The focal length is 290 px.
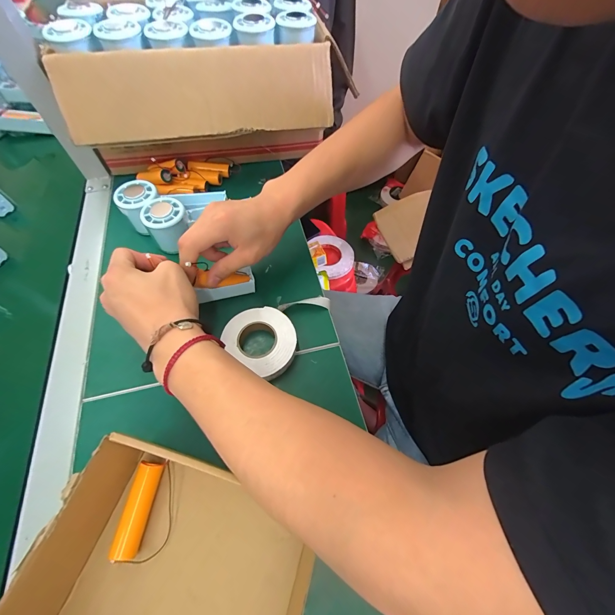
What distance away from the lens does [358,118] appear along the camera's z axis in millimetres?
385

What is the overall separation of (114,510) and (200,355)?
0.182 meters

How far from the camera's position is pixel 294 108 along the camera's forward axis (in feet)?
1.410

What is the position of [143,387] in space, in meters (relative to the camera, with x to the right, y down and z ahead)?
(-0.187, 0.092, 0.335)

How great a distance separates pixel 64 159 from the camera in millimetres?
645

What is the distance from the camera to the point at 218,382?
0.701 feet

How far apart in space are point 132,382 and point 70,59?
0.416m

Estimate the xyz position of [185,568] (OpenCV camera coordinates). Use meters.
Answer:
(-0.106, 0.227, 0.255)

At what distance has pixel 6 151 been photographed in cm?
58.9

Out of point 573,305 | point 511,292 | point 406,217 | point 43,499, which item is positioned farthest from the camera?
point 406,217

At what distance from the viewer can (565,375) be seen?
190 millimetres

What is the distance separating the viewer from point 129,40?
0.383 metres

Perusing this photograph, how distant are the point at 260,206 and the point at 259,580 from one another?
0.359 meters

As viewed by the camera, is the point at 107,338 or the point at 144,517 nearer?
the point at 144,517

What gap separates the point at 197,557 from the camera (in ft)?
0.850

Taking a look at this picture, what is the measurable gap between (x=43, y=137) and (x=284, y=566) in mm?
860

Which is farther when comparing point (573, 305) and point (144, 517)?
point (144, 517)

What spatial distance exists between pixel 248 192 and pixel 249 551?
49.4 cm

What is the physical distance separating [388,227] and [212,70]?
57.3cm

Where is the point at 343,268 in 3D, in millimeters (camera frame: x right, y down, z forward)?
(97, -106, 794)

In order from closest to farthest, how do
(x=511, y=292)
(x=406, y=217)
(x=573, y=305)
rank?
(x=573, y=305), (x=511, y=292), (x=406, y=217)

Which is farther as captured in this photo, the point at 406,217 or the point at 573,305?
the point at 406,217

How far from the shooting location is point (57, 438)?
0.311 m
